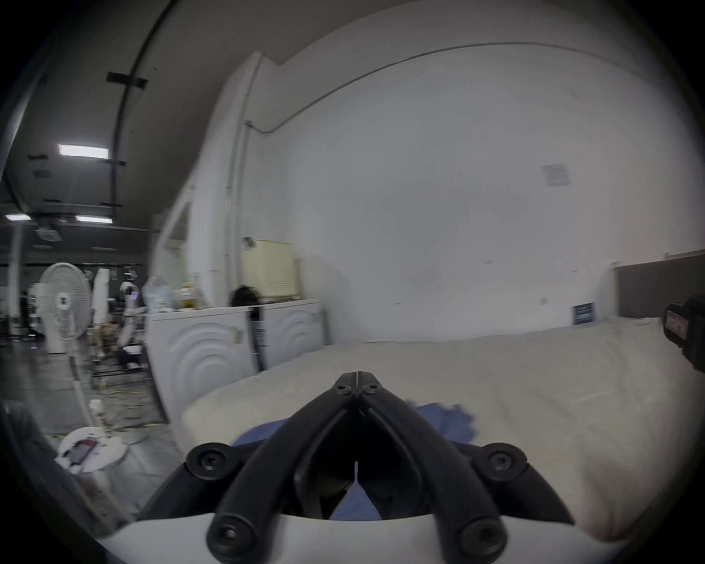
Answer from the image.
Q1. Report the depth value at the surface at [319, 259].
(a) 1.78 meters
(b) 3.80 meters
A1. a

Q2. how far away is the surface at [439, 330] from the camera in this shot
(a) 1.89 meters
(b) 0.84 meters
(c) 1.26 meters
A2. c

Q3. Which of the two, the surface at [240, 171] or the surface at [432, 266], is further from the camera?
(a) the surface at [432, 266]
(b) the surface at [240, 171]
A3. b

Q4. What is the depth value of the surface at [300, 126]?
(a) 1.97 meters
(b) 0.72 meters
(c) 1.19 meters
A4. a

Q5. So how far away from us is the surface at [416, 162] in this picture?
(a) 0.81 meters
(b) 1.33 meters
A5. b

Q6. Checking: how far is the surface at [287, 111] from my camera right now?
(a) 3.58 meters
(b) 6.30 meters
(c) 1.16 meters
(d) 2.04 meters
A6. d

